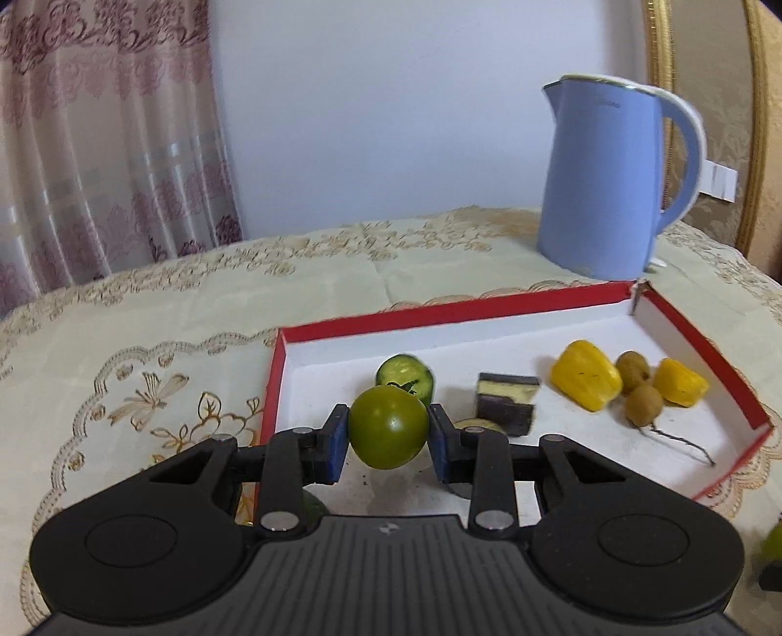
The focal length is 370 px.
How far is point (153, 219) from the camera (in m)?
0.90
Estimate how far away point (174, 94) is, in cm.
80.2
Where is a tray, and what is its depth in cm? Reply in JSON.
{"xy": [324, 363], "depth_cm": 26.9}
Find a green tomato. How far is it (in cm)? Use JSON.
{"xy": [386, 420], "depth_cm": 13.3}
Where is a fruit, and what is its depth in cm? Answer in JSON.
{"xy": [677, 383], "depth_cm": 19.5}
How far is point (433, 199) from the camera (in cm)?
101.3
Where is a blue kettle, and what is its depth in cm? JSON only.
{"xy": [604, 215], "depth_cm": 33.9}
